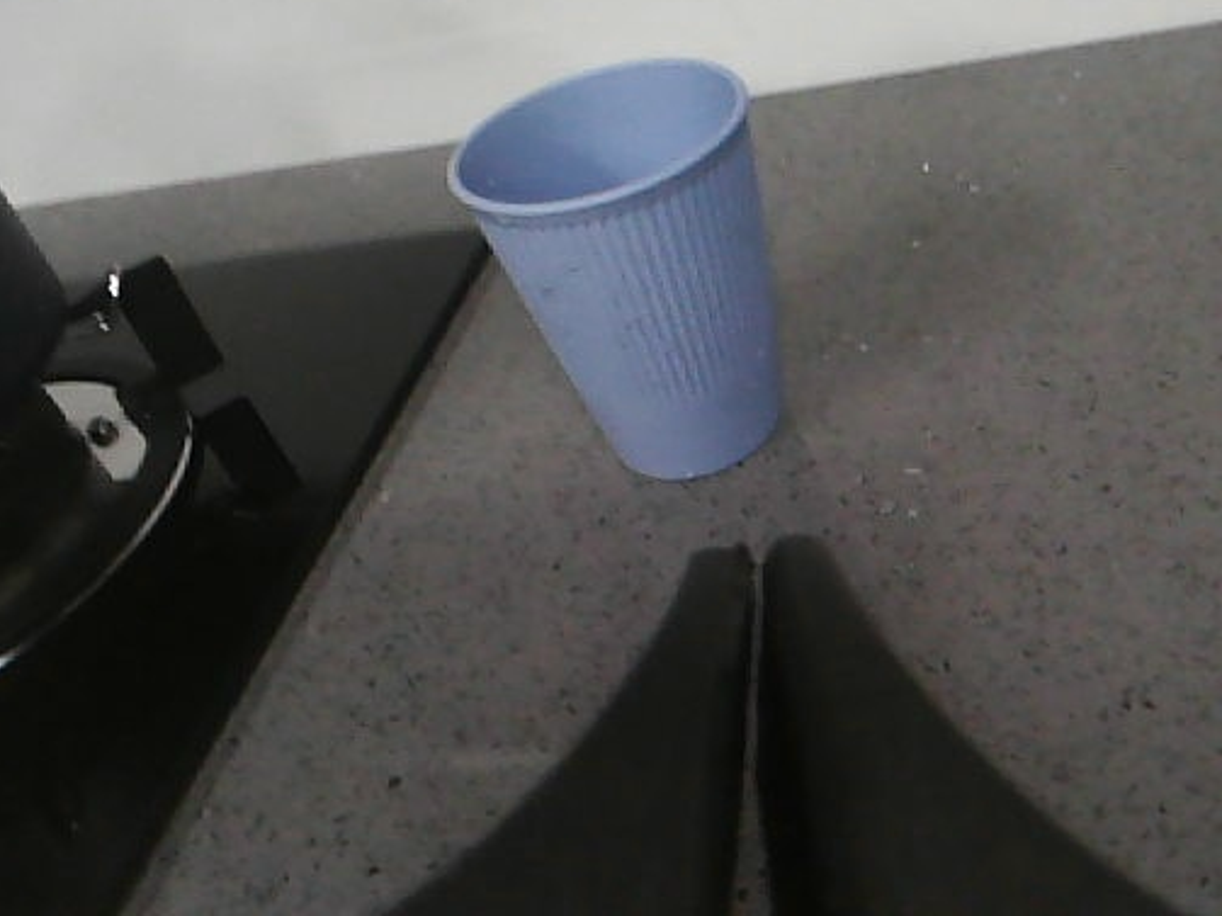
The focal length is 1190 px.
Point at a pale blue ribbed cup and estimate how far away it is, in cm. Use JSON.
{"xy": [593, 210], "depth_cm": 27.8}
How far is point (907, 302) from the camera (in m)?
0.403
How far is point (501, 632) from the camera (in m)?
0.323
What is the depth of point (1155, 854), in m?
0.238
